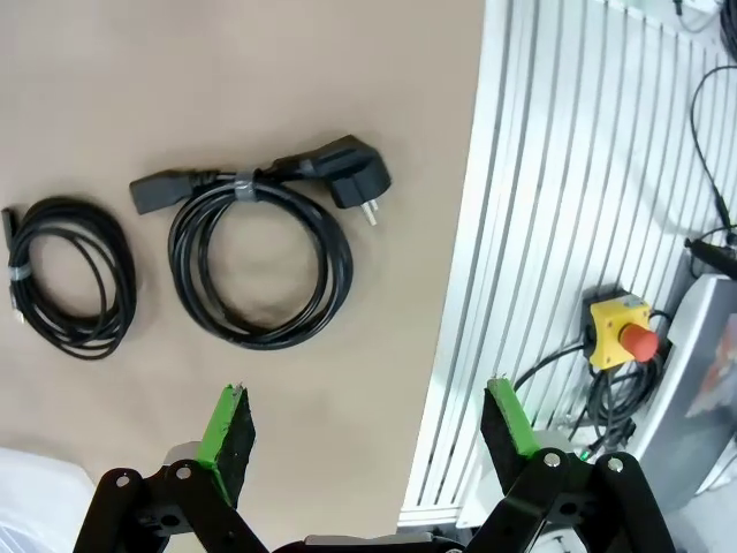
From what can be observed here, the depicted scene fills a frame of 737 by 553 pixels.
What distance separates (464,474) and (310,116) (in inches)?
22.70

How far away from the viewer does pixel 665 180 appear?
43.0cm

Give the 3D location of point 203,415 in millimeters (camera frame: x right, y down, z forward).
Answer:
(-142, 112, 330)

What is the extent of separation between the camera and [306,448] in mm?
354

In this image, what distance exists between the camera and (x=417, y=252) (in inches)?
11.23

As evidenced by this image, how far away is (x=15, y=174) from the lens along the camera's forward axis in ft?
0.753

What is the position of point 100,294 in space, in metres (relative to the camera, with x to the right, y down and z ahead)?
(-0.189, 0.007, 0.255)

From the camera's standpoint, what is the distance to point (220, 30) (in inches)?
8.39

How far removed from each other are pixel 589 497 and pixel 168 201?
0.261 metres

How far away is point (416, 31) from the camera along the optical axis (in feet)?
0.735

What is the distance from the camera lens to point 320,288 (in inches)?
10.90

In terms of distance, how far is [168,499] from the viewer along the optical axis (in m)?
0.089

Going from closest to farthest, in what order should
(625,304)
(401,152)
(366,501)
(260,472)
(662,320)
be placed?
(401,152)
(260,472)
(366,501)
(625,304)
(662,320)

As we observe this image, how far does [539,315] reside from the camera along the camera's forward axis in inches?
19.34

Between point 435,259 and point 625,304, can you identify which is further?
point 625,304

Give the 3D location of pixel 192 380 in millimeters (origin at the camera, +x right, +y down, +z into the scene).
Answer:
(-142, 78, 315)

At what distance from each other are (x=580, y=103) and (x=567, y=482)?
0.426 metres

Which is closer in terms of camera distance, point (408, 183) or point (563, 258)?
point (408, 183)

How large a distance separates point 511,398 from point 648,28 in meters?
0.496

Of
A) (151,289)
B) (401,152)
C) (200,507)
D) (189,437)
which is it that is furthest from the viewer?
(189,437)

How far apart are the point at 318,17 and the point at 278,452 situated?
346 millimetres

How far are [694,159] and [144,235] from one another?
2.067 feet

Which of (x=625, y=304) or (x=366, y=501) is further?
(x=625, y=304)
